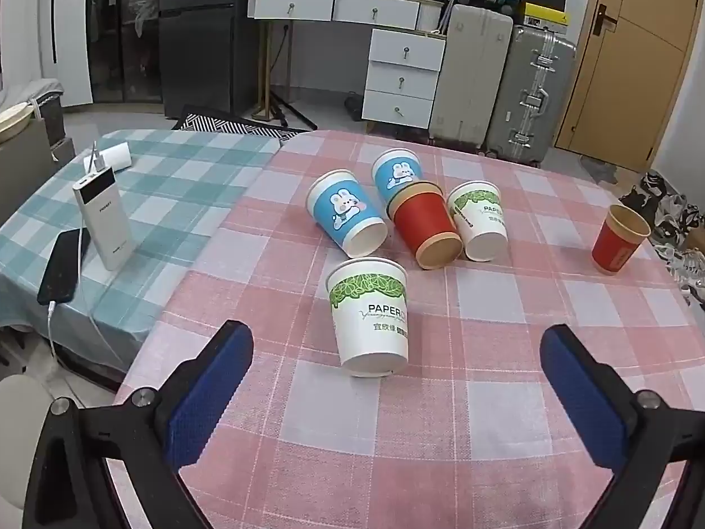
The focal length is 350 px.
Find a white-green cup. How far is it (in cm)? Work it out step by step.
Pixel: (365, 288)
Endpoints: (365, 257), (369, 377)
Apparent size = sqrt((369 - 365)^2 + (377 - 257)^2) = 120 px
Actual size ≈ 10.1 cm
Distance from the camera = focal length * actual size / apparent size = 350 * 10.1 / 120 = 29.5 cm
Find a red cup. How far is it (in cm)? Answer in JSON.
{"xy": [624, 229], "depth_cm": 38.9}
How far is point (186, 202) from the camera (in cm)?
55.7
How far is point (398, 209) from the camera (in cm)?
40.6
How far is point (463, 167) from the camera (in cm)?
63.1
